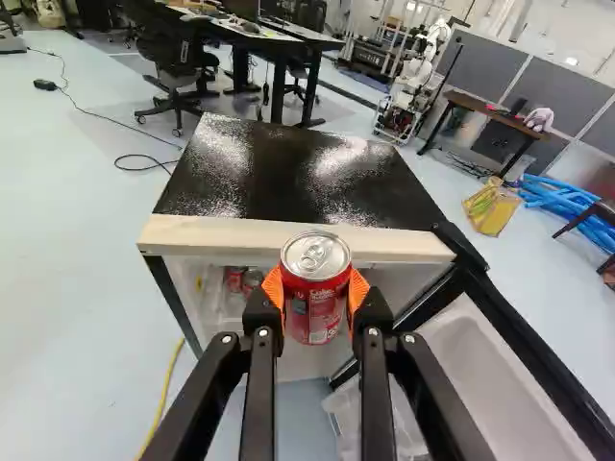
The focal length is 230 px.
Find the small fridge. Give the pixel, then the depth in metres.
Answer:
(287, 174), 0.414 metres

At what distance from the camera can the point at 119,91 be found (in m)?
2.202

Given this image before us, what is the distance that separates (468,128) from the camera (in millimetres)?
2759

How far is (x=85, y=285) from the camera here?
3.097 ft

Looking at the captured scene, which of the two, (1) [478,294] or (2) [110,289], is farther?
(2) [110,289]

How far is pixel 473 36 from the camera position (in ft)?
7.912

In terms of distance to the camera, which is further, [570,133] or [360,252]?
[570,133]

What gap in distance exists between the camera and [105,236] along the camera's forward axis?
1121 millimetres

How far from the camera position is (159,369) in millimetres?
816

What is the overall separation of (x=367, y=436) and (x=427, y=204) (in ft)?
1.431

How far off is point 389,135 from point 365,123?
19.83 inches

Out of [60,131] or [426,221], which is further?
[60,131]

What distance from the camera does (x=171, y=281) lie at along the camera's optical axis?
0.328 m

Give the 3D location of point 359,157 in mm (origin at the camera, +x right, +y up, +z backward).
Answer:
(98, 185, -522)

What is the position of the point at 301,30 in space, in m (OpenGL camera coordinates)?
(-0.134, 1.811, -1.958)

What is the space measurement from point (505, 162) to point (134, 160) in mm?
3695

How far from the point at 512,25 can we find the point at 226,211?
3.832 meters

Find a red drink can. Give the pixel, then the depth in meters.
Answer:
(314,311), 0.198 meters

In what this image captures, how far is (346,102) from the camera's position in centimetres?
347.4
